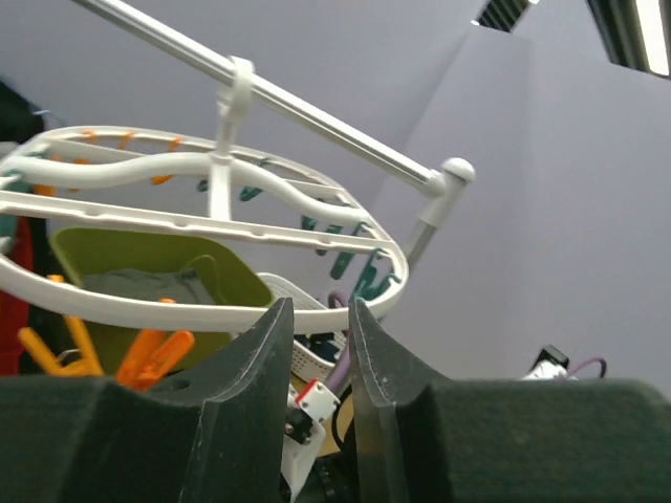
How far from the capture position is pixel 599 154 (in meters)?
0.896

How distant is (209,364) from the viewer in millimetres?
87

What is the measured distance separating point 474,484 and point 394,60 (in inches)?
45.54

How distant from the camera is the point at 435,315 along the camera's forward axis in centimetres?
109.3

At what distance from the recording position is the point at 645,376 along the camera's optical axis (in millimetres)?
805

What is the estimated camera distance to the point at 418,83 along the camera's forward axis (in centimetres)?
113.9

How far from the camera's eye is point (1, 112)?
0.493 meters

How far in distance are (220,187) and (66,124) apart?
520 mm

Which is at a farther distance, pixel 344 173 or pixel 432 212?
pixel 344 173

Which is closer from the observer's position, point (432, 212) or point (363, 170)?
point (432, 212)

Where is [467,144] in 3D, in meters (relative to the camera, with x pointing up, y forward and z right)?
(0.302, 1.099, 0.346)

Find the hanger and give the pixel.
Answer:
[211,304]

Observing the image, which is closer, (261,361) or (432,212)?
(261,361)

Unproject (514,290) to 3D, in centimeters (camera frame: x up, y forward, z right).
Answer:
(-8.2, 97.4, 41.9)

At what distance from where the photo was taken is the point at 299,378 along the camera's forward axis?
3.091 feet

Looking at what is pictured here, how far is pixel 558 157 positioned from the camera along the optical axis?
949mm

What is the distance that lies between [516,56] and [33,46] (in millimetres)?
1027

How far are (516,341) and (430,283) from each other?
0.263m
